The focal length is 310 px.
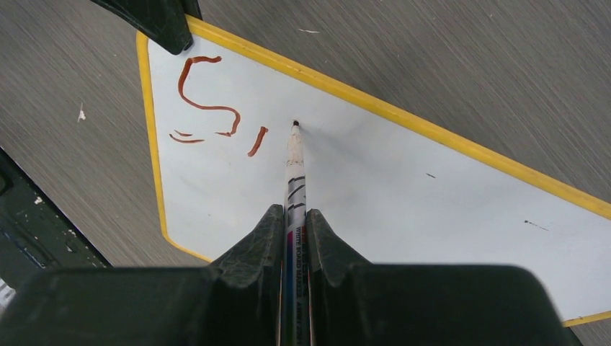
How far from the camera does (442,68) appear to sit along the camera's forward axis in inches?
14.90

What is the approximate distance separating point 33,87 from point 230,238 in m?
0.311

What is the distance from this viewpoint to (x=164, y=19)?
141 mm

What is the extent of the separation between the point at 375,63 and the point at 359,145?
244 mm

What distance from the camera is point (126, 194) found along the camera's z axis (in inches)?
14.96

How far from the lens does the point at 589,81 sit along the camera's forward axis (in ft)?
1.254

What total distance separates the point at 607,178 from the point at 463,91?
21.7cm

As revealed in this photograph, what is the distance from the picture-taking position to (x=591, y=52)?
38.0cm

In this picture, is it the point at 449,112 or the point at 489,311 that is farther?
the point at 449,112

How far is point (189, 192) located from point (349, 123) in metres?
0.157

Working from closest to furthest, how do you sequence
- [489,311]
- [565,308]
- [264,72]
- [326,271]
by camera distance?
[489,311], [326,271], [264,72], [565,308]

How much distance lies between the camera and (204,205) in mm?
266

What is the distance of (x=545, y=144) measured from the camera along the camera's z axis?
38.6 cm

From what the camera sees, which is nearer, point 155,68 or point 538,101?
point 155,68

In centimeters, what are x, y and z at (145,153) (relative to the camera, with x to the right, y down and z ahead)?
(-19.0, -2.8, 37.8)

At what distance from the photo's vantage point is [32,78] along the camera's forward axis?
1.213 feet

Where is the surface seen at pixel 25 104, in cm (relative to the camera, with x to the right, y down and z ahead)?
(-33.3, -8.7, 37.1)
